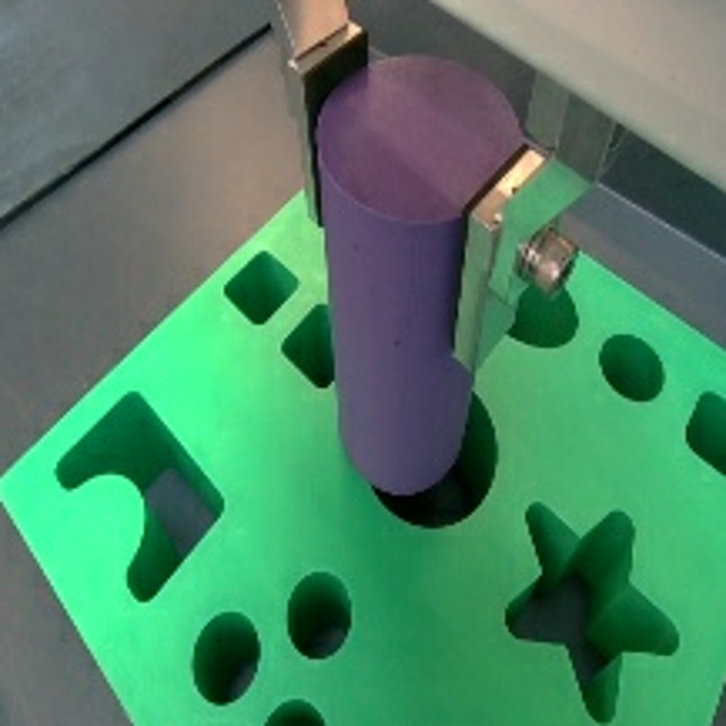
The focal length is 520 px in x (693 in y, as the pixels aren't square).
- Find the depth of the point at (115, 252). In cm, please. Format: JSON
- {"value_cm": 31.9}
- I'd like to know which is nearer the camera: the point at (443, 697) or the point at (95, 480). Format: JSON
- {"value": "point at (443, 697)"}
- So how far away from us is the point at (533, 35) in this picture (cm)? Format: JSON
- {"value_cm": 7.8}
